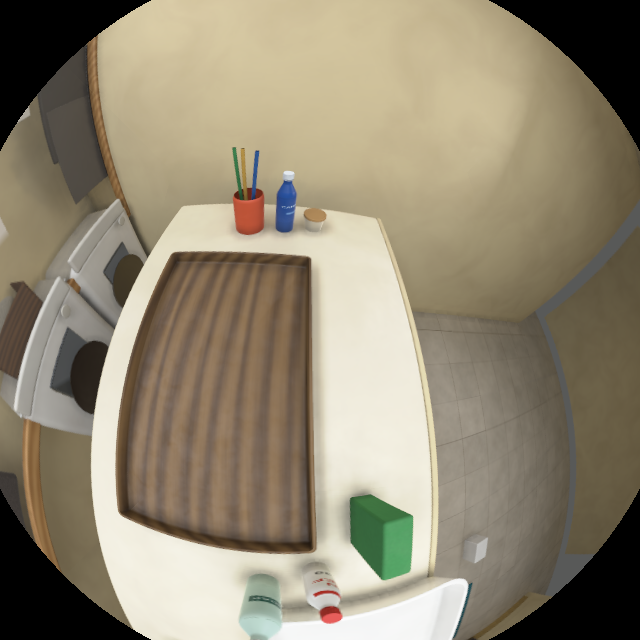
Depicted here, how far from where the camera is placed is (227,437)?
361mm

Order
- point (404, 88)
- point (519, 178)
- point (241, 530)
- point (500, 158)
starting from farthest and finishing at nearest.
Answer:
point (519, 178) → point (500, 158) → point (404, 88) → point (241, 530)

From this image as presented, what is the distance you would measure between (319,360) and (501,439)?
2.09 metres

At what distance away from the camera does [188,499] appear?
27.2 centimetres

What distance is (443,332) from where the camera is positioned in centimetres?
174.6

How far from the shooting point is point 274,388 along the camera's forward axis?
430mm

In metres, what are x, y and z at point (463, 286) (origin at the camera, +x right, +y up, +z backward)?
(1.158, 0.270, -1.483)

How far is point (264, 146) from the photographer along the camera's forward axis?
666 millimetres

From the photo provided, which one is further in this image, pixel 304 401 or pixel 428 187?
pixel 428 187

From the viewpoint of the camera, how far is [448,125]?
528mm

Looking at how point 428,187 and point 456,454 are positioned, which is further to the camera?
point 456,454

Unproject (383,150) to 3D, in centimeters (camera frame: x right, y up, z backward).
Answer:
(26.4, 70.4, -68.7)

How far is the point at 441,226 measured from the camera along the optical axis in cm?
101.7

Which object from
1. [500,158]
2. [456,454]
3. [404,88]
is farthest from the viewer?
[456,454]

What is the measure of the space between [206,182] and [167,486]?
1.11m

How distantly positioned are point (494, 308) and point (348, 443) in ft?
7.47

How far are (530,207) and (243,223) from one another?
1.59 m

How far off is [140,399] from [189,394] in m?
0.13

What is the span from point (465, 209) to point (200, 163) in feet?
4.38

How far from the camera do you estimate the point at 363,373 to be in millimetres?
486

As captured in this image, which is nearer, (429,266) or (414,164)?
(414,164)

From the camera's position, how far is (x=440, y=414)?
1.36 meters

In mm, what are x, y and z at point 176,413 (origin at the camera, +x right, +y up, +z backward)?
(-301, -196, -359)
